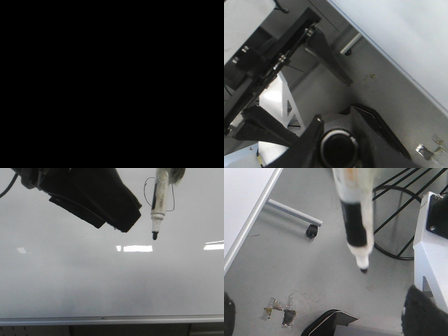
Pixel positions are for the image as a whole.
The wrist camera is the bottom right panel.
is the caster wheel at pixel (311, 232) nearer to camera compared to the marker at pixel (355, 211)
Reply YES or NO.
NO
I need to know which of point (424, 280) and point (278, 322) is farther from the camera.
Point (278, 322)
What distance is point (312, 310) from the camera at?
104.4cm
